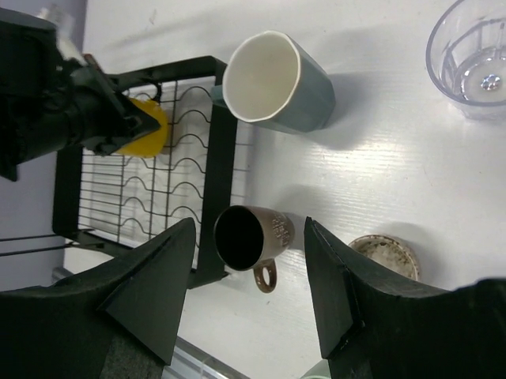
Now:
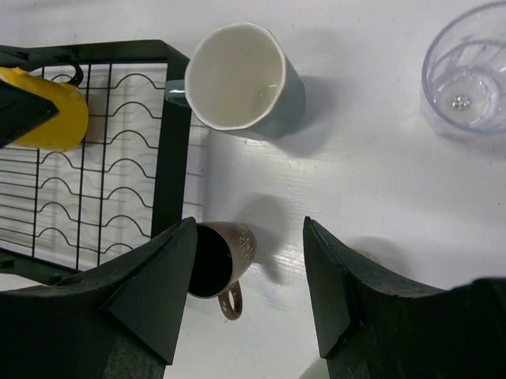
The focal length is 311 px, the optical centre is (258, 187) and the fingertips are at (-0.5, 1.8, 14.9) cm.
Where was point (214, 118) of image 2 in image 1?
[245, 113]
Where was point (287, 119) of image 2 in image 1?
[314, 112]
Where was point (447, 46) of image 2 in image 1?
[457, 28]
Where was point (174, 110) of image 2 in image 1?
[222, 114]
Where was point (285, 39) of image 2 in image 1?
[318, 43]
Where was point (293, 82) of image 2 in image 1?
[314, 77]
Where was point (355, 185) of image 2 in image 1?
[384, 173]
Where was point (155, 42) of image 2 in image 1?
[207, 58]
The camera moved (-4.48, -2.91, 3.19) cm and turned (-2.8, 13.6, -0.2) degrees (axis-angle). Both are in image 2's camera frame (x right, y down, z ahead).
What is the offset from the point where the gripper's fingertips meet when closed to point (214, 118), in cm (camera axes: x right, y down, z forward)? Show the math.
In image 1: (245, 113)
Lens distortion: small
With the camera's turn undone = (245, 113) rotated by (2.8, -13.6, 0.2) degrees = (168, 93)
Shift in x = 168 - 214 = -46 px
Pixels from centre = 168 - 258 = -90 px
Depth = (focal length × move right - pixels from centre × move ahead) / shift = (311 × (-4.48) - (-90) × 3.19) / (-46) = (-1393.28 - (-287.1)) / (-46) = -1106.18 / (-46) = 24.0 cm
Right of the camera = (x - centre x) × depth / focal length = (214 - 258) × 24.0 / 311 = -3.4 cm
Down from the camera = (y - centre y) × depth / focal length = (118 - 187) × 24.0 / 311 = -5.3 cm
From the fingertips = (right, down, depth) - fingertips = (-3.4, -5.3, 24.0) - (-0.5, 1.8, 14.9) = (-2.9, -7.1, 9.1) cm
Between the fingers? no
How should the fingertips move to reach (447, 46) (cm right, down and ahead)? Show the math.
In image 1: (457, 28)
Lens distortion: small
With the camera's turn undone = (457, 28) rotated by (2.8, -13.6, 0.2) degrees = (369, 28)
Shift in x = 369 - 447 = -78 px
Pixels from centre = 369 - 258 = 111 px
Depth = (focal length × move right - pixels from centre × move ahead) / shift = (311 × (-4.48) - 111 × 3.19) / (-78) = (-1393.28 - 354.09) / (-78) = -1747.37 / (-78) = 22.4 cm
Right of the camera ≈ 13.9 cm
Down from the camera ≈ -10.3 cm
From the fingertips = (right, down, depth) - fingertips = (13.9, -10.3, 22.4) - (-0.5, 1.8, 14.9) = (14.4, -12.1, 7.5) cm
Between the fingers? no
